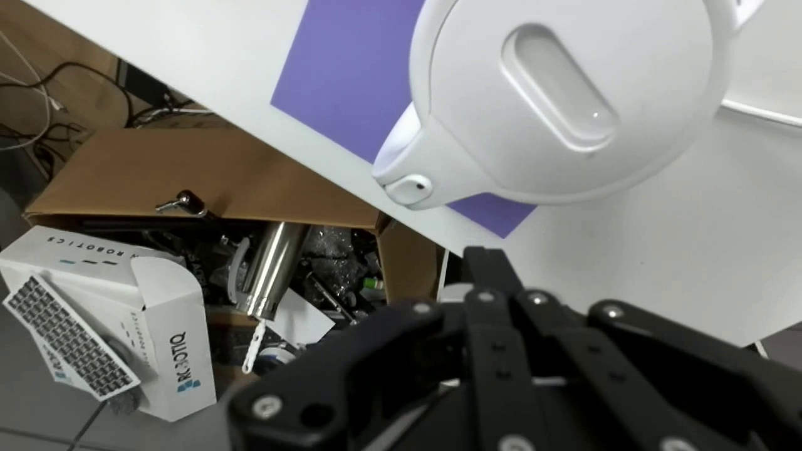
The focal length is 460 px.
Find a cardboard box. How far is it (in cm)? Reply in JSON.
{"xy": [132, 292], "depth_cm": 87.7}
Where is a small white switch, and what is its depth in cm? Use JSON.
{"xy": [410, 188], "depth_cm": 23.6}
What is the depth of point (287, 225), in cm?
88.2
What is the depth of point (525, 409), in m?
0.077
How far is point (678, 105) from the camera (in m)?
0.177
